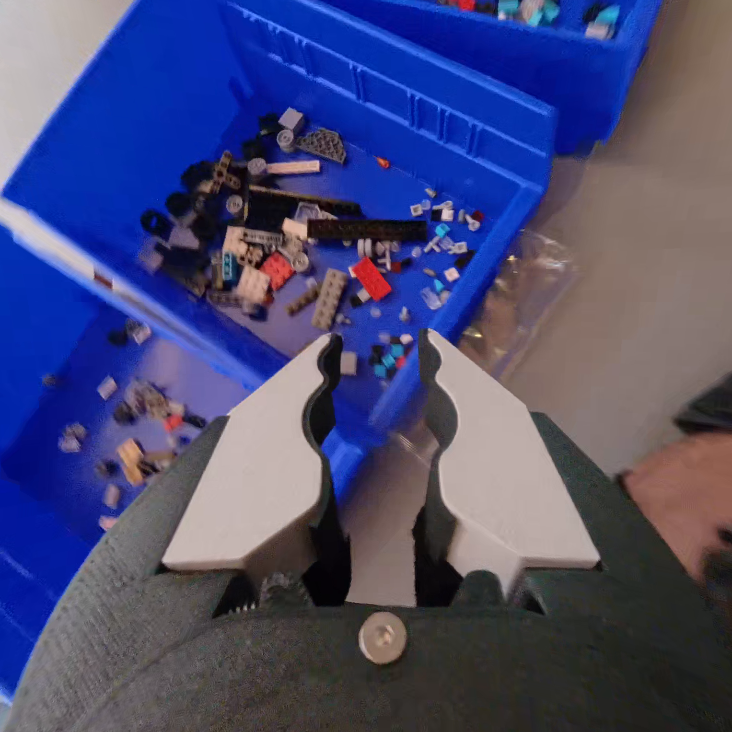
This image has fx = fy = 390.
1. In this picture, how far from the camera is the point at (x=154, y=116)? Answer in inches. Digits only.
12.3
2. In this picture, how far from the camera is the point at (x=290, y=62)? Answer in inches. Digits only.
11.9
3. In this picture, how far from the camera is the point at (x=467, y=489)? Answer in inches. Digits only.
2.9
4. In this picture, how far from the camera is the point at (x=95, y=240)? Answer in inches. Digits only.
11.8
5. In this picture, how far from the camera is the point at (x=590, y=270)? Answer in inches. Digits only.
11.6
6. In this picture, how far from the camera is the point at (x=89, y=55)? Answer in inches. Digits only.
16.4
